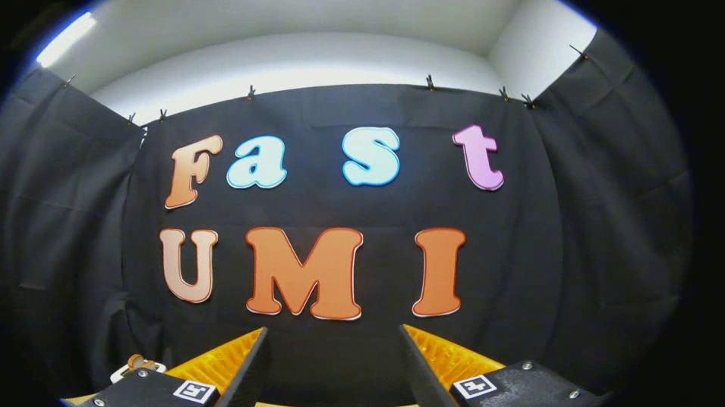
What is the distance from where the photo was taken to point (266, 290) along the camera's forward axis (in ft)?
2.203

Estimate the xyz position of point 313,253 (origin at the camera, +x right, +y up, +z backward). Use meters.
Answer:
(-0.142, -0.166, -0.699)

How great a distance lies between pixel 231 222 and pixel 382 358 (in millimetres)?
701

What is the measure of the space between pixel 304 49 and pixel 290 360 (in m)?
1.748

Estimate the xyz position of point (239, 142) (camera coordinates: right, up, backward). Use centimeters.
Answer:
(-46.4, 28.6, -85.5)

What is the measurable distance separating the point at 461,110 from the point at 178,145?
1.214 metres

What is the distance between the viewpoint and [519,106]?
84.0 cm

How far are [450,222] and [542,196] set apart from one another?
396 mm

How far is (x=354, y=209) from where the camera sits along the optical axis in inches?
29.13

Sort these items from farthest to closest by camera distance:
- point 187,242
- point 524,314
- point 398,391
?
point 187,242, point 524,314, point 398,391

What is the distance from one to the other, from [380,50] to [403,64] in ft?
0.631

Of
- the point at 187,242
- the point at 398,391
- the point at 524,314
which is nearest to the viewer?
the point at 398,391

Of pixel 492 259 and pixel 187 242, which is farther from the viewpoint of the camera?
pixel 187 242

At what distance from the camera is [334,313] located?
644 mm

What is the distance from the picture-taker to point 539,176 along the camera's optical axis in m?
0.742

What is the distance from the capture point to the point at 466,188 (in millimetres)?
745

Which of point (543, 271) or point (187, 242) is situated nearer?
point (543, 271)

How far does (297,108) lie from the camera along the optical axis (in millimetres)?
879

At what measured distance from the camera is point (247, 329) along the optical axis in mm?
639

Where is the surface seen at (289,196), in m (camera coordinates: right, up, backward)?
(-0.230, 0.028, -0.766)

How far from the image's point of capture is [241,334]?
634 mm

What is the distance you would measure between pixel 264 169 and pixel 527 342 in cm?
116.0

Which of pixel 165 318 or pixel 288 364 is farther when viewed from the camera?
pixel 165 318
